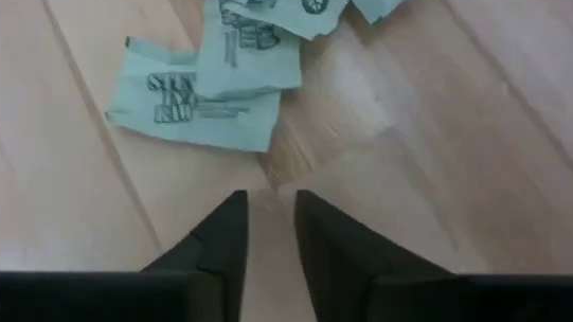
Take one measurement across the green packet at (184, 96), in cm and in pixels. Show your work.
Real size ≈ 6.1 cm
Edges: (117, 81), (276, 118)
Apparent size = √((276 - 117)² + (118 - 81)²) = 163 px
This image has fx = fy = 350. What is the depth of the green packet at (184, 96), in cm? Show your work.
Depth = focal length × real size / apparent size = 350 × 6.1 / 163 = 13.1 cm
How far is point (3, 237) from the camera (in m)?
0.133
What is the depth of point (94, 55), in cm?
13.3
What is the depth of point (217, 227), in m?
0.078
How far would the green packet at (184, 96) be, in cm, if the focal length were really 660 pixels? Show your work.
Depth = focal length × real size / apparent size = 660 × 6.1 / 163 = 24.7 cm
